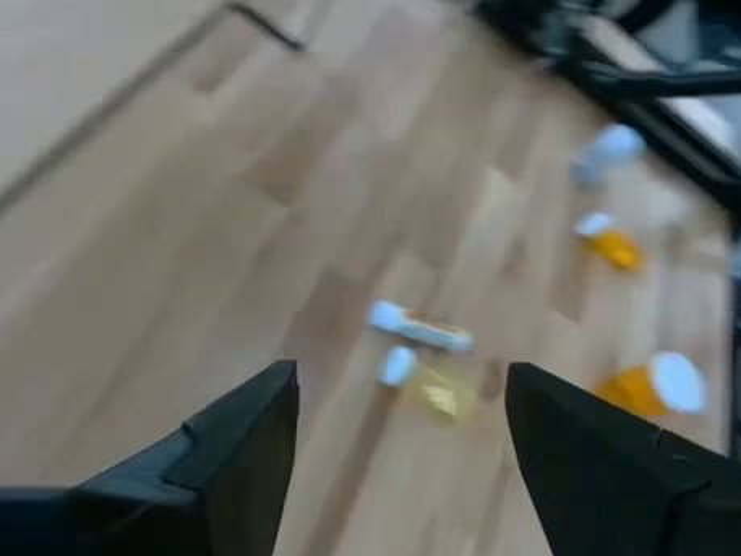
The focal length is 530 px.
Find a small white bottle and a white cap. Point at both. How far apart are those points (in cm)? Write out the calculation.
Small white bottle: at (618, 145), depth ≈ 49.7 cm
White cap: at (680, 386), depth ≈ 38.6 cm
Offset across the image ≈ 21.1 cm
Depth offset = 49.7 - 38.6 = 11.1 cm
Straight-line distance = √(offset across the image² + depth offset²) = √(21.1² + 11.1²) = 23.8 cm
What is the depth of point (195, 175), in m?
0.353
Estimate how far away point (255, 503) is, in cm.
7.6
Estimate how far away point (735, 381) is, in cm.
52.5
